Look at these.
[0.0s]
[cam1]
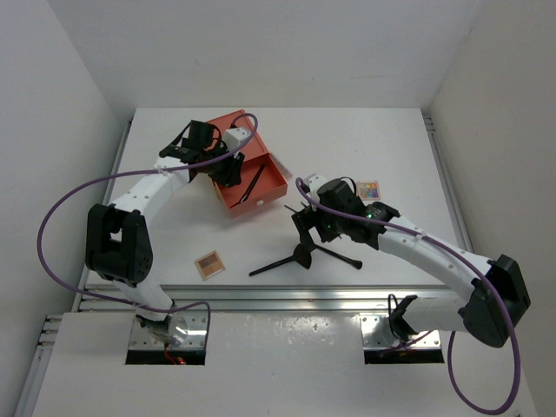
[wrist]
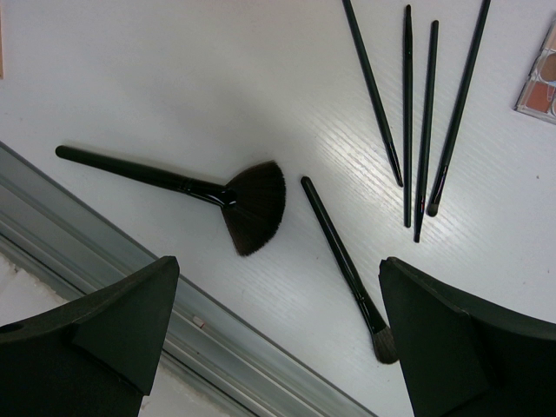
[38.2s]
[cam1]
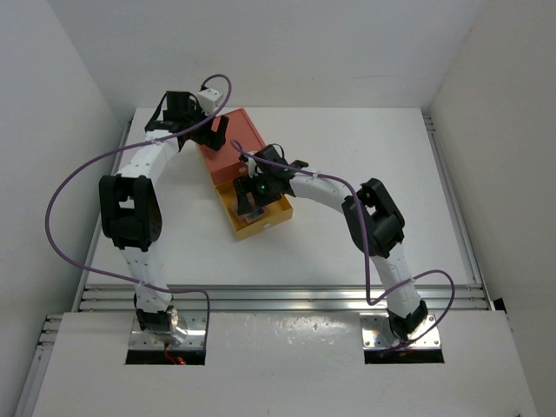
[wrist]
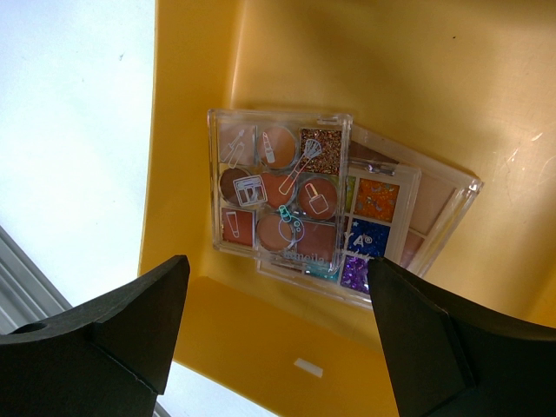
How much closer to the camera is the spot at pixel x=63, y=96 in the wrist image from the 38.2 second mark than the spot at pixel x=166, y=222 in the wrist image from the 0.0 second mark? 4.6 centimeters
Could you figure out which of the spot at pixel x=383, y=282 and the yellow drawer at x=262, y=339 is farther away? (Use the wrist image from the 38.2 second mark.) The yellow drawer at x=262, y=339
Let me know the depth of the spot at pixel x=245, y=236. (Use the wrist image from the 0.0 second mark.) Approximately 27.7 centimeters
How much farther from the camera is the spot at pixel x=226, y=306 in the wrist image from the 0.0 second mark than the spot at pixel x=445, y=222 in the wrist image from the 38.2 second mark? 13.2 centimeters
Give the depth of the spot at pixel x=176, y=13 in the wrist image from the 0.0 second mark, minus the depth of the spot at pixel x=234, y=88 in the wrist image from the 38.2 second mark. 6.9 centimeters
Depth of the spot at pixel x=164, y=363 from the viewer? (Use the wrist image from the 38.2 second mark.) Approximately 11.8 centimeters
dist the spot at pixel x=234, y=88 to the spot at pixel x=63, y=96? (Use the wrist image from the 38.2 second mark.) Approximately 14.0 centimeters
